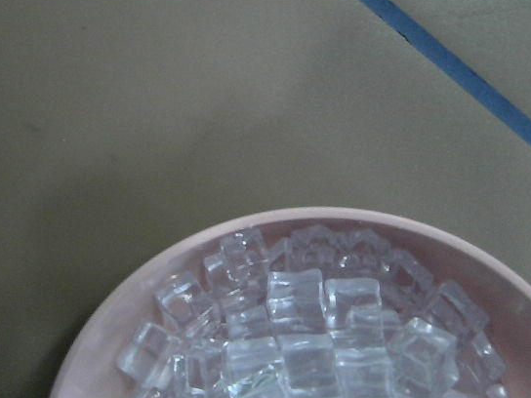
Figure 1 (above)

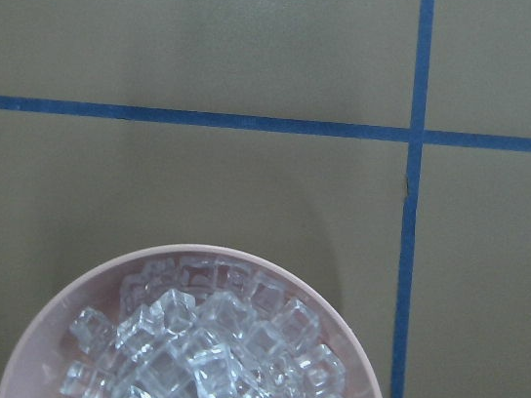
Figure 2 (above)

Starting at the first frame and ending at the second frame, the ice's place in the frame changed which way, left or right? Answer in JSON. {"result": "left"}
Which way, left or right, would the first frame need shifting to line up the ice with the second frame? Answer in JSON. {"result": "left"}
